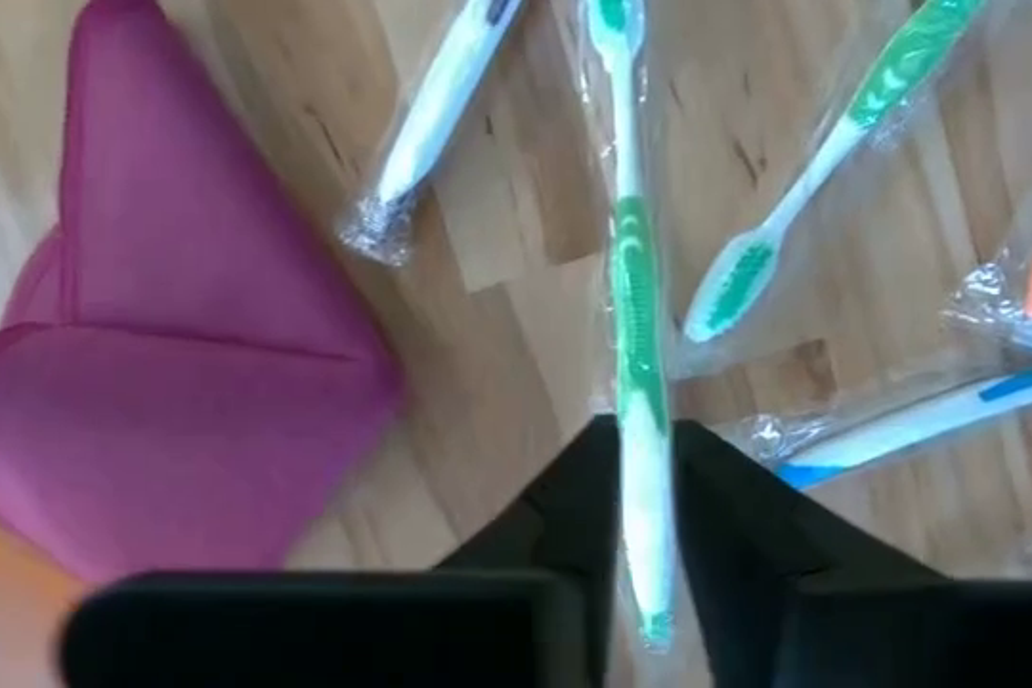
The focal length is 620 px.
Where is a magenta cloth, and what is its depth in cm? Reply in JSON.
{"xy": [169, 364], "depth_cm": 15.1}
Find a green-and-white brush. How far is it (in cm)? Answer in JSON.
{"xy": [635, 325], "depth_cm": 16.0}
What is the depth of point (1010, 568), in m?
0.166
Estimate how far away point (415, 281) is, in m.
0.166
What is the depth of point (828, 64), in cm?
15.8
